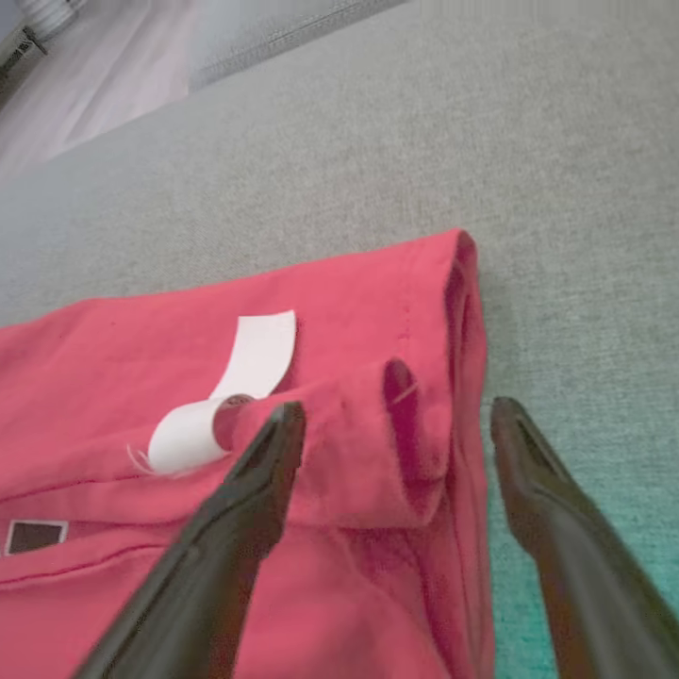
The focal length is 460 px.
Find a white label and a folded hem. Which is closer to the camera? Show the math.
White label: pixel (238, 377), depth ~ 14.4 cm
Folded hem: pixel (438, 377), depth ~ 11.4 cm
Depths: 11.4 < 14.4
Closer to the camera: folded hem
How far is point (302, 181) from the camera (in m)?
0.200
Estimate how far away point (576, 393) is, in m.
0.120
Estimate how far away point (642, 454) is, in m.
0.110
